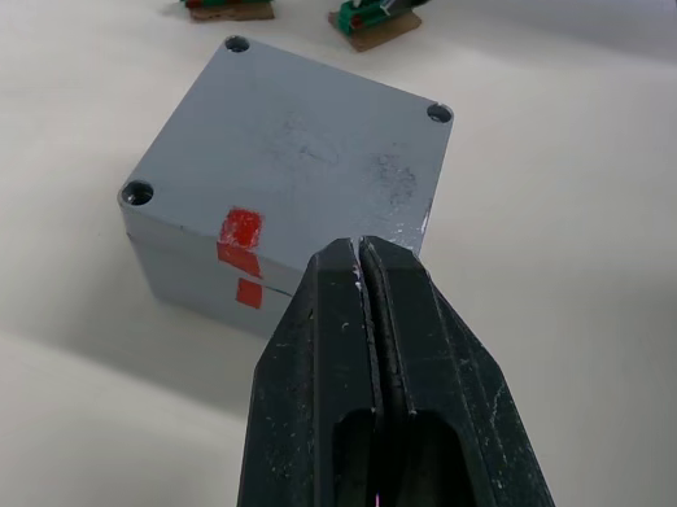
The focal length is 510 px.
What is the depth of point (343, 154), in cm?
14.1
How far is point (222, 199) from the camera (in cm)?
12.7
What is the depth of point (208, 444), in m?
0.144
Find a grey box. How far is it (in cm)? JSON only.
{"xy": [285, 153], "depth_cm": 13.8}
